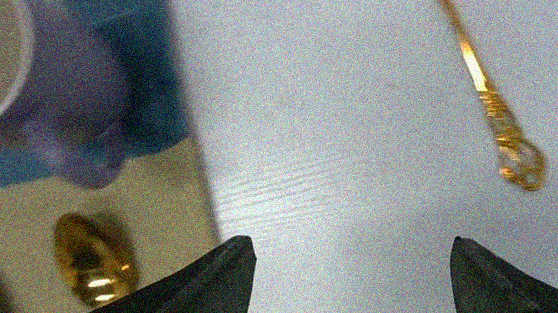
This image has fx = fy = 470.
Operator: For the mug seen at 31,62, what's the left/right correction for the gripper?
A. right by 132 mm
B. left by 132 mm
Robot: B. left by 132 mm
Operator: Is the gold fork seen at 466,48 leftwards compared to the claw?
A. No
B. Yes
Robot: A. No
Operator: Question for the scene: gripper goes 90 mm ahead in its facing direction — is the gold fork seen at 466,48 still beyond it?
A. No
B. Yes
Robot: B. Yes
